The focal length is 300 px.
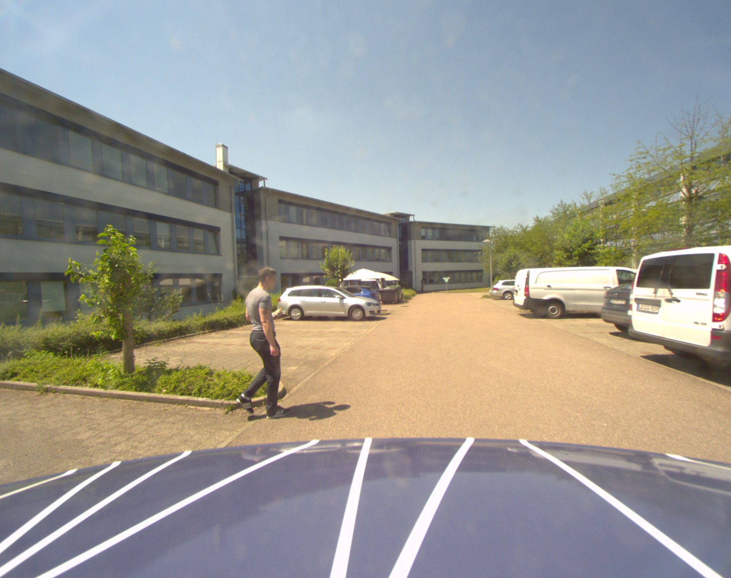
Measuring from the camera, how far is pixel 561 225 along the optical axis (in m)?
29.2

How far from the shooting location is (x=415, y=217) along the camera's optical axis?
138 feet

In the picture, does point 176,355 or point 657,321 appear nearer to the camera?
point 657,321

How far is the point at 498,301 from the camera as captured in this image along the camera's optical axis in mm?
21397

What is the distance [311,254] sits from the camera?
95.2ft

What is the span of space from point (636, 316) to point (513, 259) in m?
19.1

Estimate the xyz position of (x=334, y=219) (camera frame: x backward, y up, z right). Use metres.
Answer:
(-31.37, 7.23, -3.13)

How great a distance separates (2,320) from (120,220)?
603 cm

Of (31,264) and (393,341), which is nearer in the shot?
(393,341)

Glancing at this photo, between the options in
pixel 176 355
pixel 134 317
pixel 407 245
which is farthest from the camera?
pixel 407 245

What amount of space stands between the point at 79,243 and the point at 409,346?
49.3 ft

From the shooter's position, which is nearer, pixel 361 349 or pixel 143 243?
pixel 361 349

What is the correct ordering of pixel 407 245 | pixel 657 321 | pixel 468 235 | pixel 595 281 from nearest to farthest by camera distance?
pixel 657 321 < pixel 595 281 < pixel 407 245 < pixel 468 235

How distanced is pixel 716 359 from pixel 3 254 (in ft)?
61.8

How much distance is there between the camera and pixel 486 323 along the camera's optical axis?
11.2 m

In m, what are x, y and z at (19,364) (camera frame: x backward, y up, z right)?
(-5.43, -1.34, -6.13)

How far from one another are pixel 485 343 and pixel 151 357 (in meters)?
8.20

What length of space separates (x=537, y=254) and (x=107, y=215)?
37268 millimetres

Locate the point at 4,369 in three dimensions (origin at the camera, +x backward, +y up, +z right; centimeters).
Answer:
(-521, -137, -614)

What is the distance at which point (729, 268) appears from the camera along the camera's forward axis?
12.3ft

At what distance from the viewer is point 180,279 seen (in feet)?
58.7

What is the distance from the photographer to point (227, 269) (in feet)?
70.7

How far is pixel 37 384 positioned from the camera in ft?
15.4
